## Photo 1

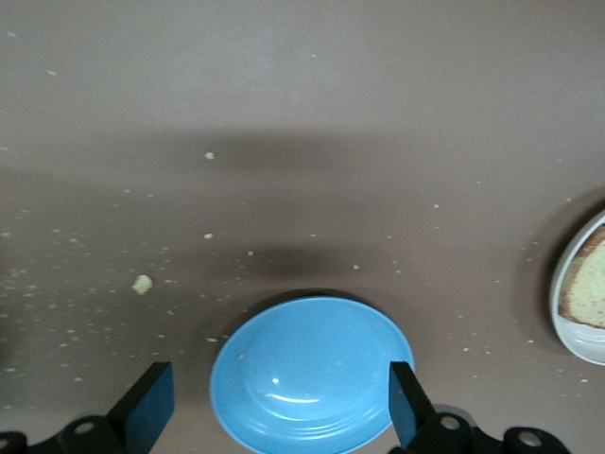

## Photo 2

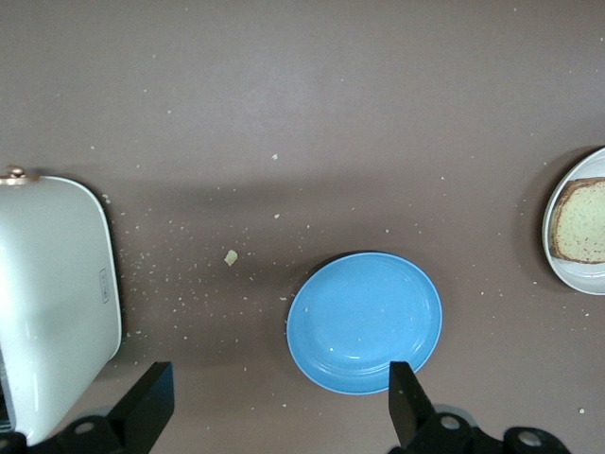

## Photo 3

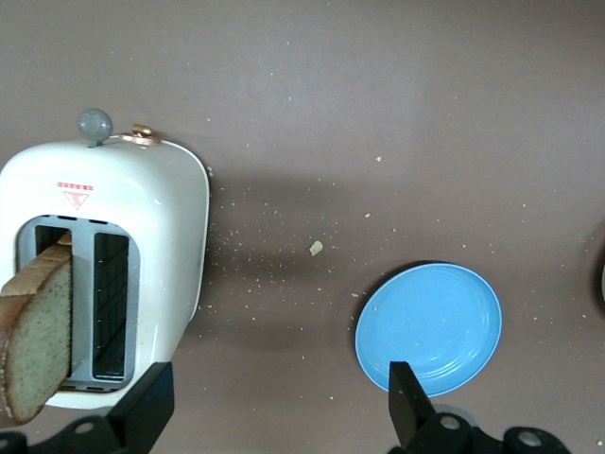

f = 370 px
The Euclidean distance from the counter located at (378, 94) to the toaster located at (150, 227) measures 29 cm.
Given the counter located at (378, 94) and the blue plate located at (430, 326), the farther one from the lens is the blue plate.
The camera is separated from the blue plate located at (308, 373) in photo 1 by 37 cm.
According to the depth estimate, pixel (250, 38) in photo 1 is 27 cm from the camera.
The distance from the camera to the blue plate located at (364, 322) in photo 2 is 48 cm.
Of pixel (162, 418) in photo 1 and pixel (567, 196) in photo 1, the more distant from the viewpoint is pixel (567, 196) in photo 1.
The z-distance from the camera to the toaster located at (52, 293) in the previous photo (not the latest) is 31 cm.
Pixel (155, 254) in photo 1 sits 32 cm from the camera.
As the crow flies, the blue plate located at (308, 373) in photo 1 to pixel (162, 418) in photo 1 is 25 cm.
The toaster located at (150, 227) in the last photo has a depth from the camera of 27 cm.
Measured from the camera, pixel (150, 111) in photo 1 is 28 cm away.
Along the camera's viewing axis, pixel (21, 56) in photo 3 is 38 cm out.
